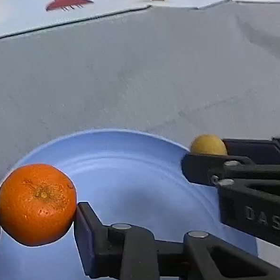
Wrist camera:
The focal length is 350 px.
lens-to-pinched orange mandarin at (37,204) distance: 5.3 inches
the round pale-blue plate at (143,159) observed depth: 12.1 inches
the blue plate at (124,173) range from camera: 11.6 inches
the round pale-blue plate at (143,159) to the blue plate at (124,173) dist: 0.9 inches
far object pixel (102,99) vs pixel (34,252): Pixel (102,99)
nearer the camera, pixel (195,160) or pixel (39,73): Pixel (195,160)
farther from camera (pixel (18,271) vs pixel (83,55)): Pixel (83,55)
